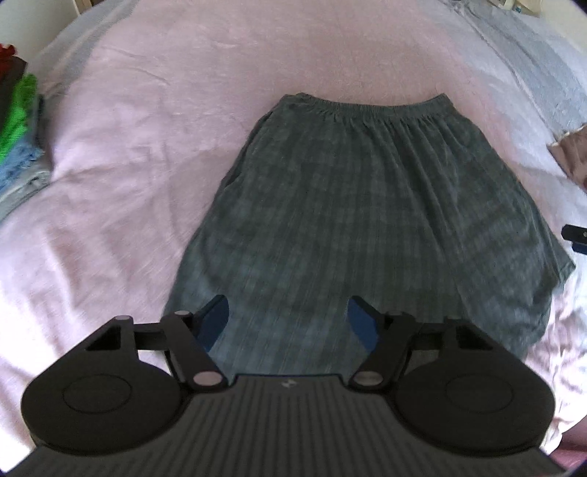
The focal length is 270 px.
point (490, 104) camera range: 0.374 m.
point (344, 76)-point (258, 26) closer to camera: Point (344, 76).
point (265, 129) distance from lens: 0.294 m.
additional distance point (418, 189) beyond point (332, 297): 0.047 m.
sensor-to-point (330, 188) distance: 0.265 m.
point (265, 129) / point (332, 297) distance: 0.196 m.
3D distance between point (258, 26) and point (330, 188): 0.394 m.
